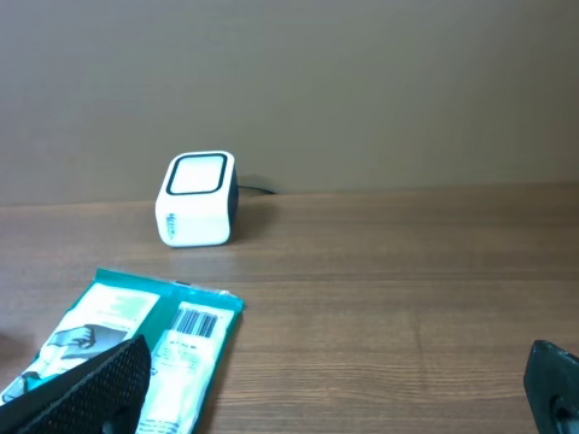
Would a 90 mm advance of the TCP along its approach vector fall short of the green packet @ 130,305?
yes
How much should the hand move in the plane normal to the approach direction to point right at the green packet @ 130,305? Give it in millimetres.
left by 188, then down by 148
